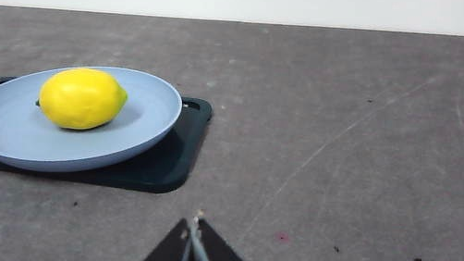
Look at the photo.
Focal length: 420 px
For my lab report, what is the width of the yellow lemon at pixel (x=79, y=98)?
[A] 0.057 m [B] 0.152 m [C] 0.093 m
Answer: A
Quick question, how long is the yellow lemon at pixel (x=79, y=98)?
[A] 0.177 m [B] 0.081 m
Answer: B
